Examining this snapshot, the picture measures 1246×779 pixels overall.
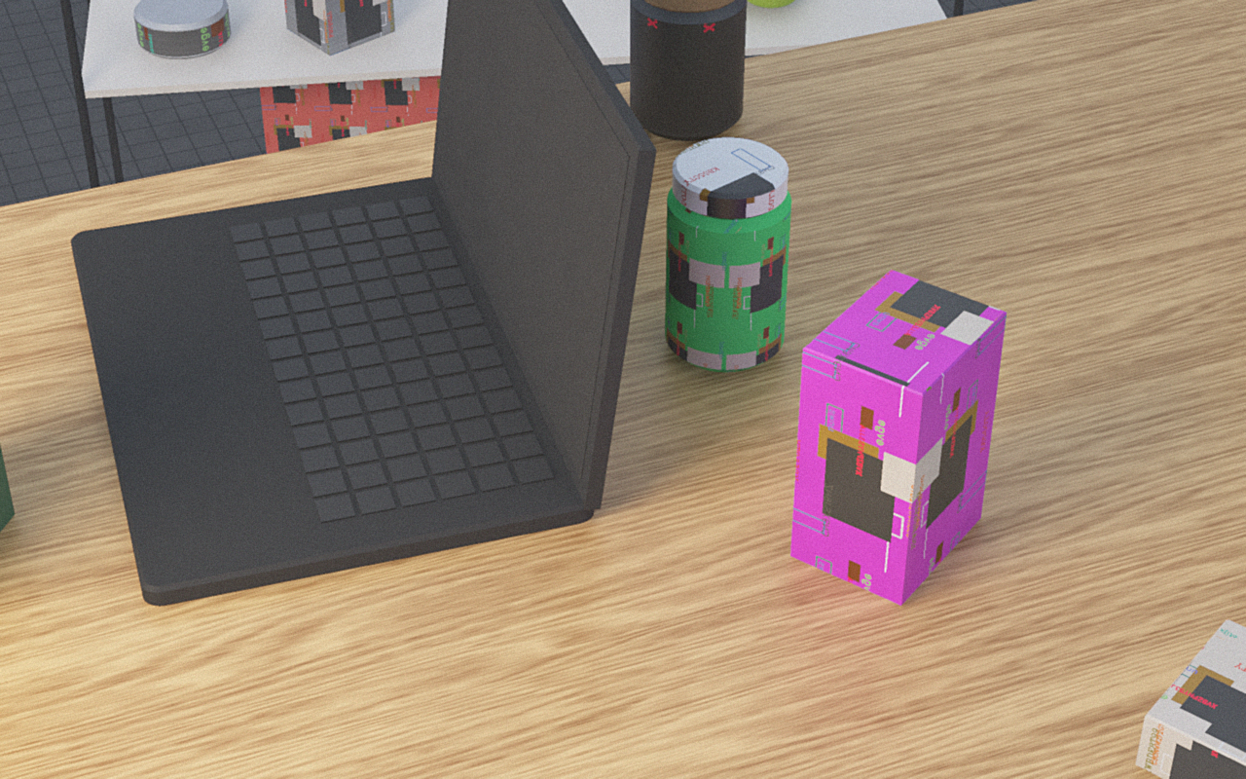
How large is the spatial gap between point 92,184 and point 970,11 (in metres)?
1.513

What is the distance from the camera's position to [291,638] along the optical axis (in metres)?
0.983

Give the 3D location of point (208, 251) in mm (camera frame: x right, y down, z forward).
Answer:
(-224, -75, 1210)

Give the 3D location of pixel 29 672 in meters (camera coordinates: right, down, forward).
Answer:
(-0.256, 0.122, 0.965)

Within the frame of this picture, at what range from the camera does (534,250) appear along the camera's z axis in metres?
1.086

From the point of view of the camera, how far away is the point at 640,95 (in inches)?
51.99

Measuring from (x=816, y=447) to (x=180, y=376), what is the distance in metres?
0.337

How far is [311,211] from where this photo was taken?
1.243 meters

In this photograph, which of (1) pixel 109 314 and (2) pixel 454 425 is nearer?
(2) pixel 454 425

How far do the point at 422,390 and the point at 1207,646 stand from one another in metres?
0.399

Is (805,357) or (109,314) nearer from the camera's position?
(805,357)

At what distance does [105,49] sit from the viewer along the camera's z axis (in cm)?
203.8

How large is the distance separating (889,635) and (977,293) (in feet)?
0.911

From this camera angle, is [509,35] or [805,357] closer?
[805,357]

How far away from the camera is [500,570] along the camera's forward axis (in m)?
1.019

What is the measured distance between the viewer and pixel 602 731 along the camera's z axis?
3.075 ft

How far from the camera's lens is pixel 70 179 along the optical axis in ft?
9.093
